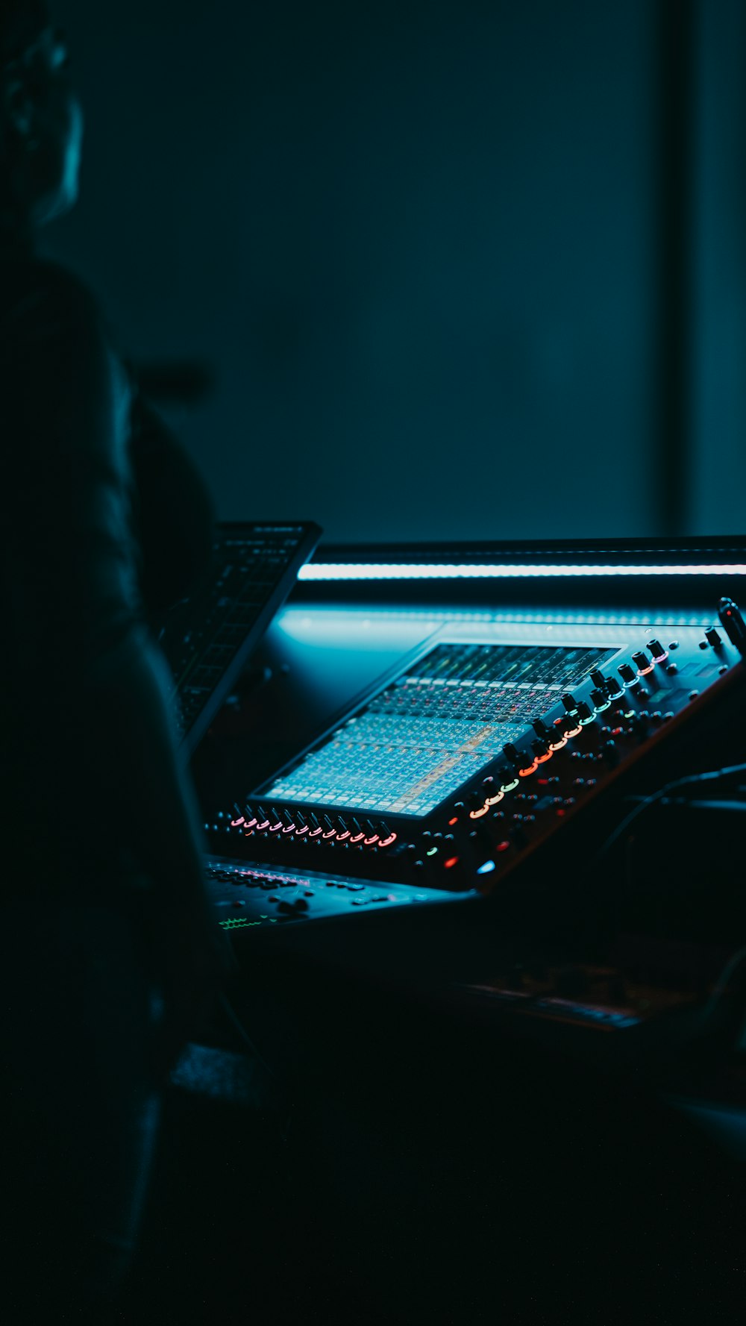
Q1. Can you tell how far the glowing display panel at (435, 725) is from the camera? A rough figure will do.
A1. 1.8 m

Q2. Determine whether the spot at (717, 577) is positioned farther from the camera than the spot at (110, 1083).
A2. yes

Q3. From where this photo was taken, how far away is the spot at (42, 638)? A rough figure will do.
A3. 1.2 m

